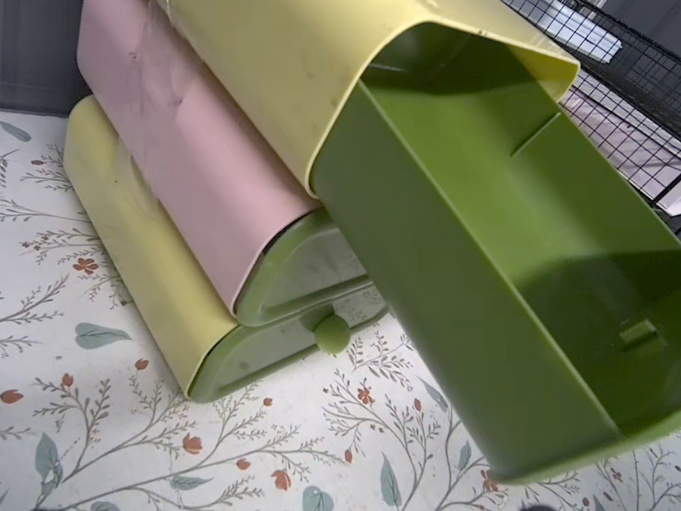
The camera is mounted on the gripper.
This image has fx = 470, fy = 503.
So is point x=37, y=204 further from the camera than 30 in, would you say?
Nope.

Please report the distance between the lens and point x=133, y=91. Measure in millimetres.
234 mm.

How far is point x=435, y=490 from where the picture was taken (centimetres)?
31.8 cm.

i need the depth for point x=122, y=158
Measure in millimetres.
259 mm.

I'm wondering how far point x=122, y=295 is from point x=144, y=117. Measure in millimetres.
119 mm.

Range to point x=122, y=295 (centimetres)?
29.3 cm.

